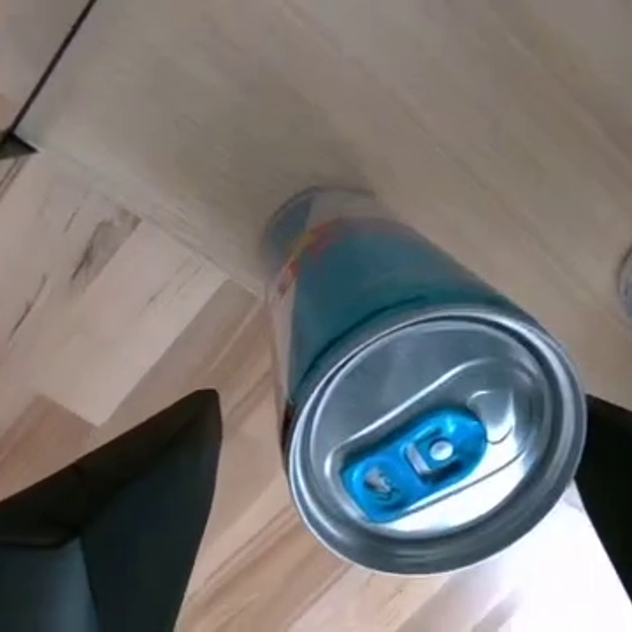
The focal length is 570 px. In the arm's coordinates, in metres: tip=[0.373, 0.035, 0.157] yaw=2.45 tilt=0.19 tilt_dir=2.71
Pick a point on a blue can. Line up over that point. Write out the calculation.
Blue can: pixel (429, 422)
Where the gripper would land: (408, 413)
Error right in the picture ≈ -0.001 m
Error up in the picture ≈ 0.006 m
Picture right, in the arm's axes = (cos(yaw), sin(yaw)) = (cos(2.45), sin(2.45)) = (-0.770, 0.638)
Picture up, in the arm's axes = (-sin(yaw), cos(yaw)) = (-0.638, -0.770)
Move = error right · picture right + error up · picture up = -0.001 · (-0.770, 0.638) + 0.006 · (-0.638, -0.770) = (-0.003, -0.005) m
Target = tip + move = (0.373, 0.035) + (-0.003, -0.005) = (0.370, 0.030) m
Distance to move = √((-0.003)² + (-0.005)²) = 0.006 m
Lined up to begin with (within 0.02 m)? 0.006 < 0.02, so yes
